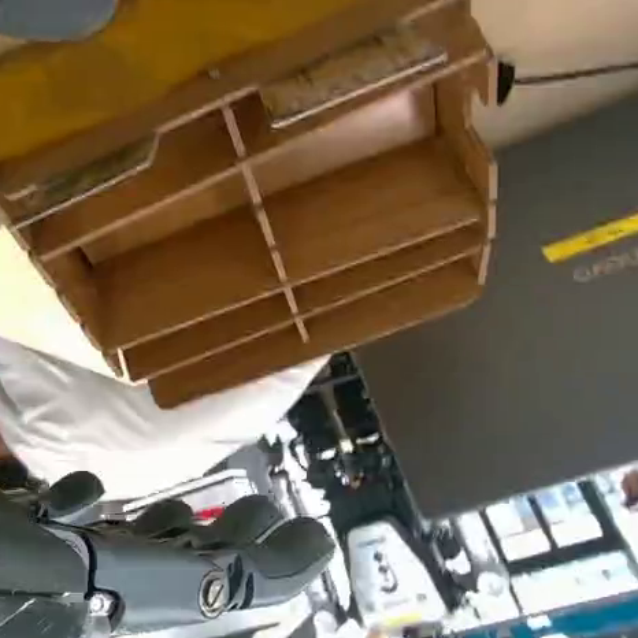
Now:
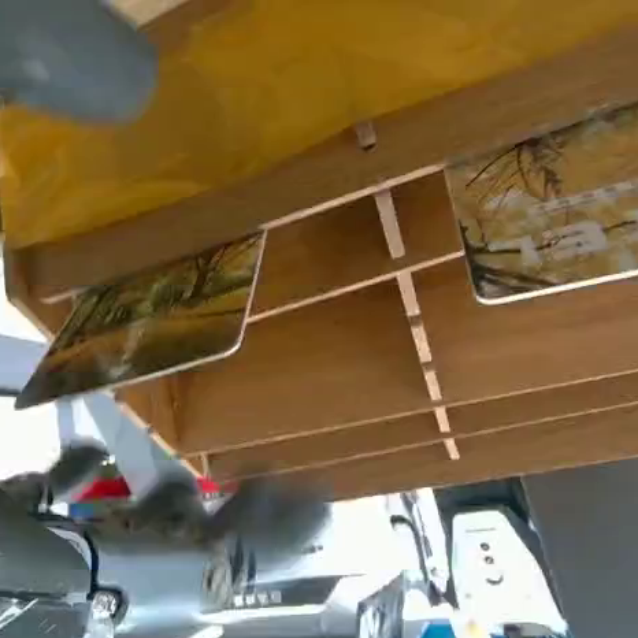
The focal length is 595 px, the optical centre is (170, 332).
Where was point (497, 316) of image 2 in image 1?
[318, 223]
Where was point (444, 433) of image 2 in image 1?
[294, 313]
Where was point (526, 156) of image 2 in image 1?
[299, 73]
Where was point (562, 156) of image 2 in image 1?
[324, 76]
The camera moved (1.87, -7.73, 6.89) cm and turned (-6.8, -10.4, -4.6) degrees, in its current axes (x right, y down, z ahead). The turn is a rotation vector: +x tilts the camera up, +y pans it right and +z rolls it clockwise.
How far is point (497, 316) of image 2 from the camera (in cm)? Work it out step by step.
In image 1: (318, 223)
Lens distortion: small
Without the rotation = (318, 223) rotated by (6.8, 10.4, 4.6) degrees = (458, 156)
Disparity in y = 156 - 316 = -160 px
Pixels from centre = 156 - 332 = -176 px
Depth = (focal length × move down - pixels from centre × move ahead) / disparity = (595 × (-7.73) - (-176) × 6.89) / (-160) = (-4599.35 - (-1212.64)) / (-160) = -3386.71 / (-160) = 21.2 cm
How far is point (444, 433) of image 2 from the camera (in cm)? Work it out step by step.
In image 1: (294, 313)
Lens distortion: small
Without the rotation = (294, 313) rotated by (6.8, 10.4, 4.6) degrees = (419, 254)
Disparity in y = 254 - 433 = -179 px
Pixels from centre = 254 - 332 = -78 px
Depth = (focal length × move down - pixels from centre × move ahead) / disparity = (595 × (-7.73) - (-78) × 6.89) / (-179) = (-4599.35 - (-537.42)) / (-179) = -4061.93 / (-179) = 22.7 cm
